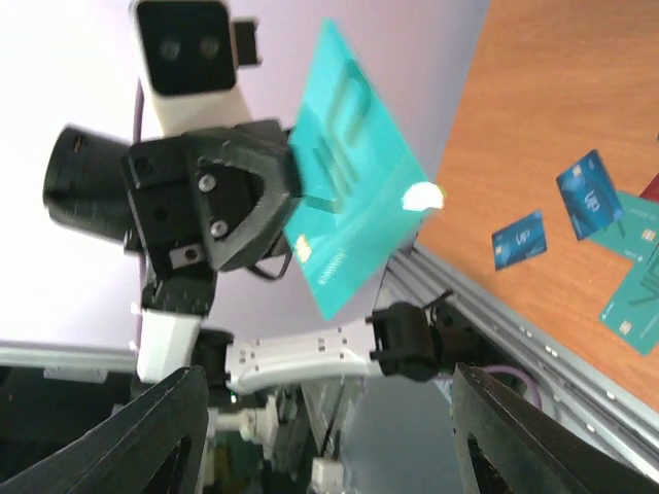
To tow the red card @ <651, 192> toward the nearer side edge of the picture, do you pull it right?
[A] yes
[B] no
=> A
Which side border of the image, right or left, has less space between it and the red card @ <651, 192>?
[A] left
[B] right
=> B
